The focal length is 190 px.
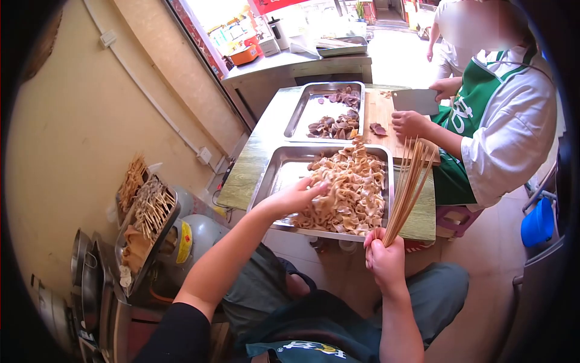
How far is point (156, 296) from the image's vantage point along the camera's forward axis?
0.41 metres

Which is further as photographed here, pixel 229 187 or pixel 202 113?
pixel 202 113

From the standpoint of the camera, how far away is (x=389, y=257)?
10.28 inches

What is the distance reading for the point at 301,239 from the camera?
3.698ft

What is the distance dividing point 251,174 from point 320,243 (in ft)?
1.43

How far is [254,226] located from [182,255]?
0.34 m

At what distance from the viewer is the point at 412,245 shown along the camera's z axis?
2.204 feet

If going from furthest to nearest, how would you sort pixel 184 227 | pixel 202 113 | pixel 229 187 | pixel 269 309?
pixel 202 113 → pixel 229 187 → pixel 184 227 → pixel 269 309

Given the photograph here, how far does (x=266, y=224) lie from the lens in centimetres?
35.2

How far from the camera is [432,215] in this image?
0.34 meters

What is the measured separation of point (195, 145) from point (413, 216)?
119.7 centimetres

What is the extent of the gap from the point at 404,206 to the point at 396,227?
0.04 m

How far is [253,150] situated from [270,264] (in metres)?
0.40

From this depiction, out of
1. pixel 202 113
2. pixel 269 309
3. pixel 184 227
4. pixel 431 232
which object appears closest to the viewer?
pixel 431 232

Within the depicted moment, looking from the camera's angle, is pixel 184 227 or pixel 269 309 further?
pixel 184 227

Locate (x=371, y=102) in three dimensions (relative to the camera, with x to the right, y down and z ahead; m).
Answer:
(0.306, -0.275, 0.587)

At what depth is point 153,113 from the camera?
2.599 ft

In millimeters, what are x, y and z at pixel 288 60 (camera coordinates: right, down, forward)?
(4, -609, 821)

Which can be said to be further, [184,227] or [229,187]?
[229,187]

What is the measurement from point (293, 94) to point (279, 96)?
0.07 meters

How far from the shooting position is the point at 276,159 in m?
0.55

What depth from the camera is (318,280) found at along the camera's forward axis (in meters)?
0.83

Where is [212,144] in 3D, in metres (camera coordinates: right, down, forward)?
(-0.521, -0.238, 1.212)
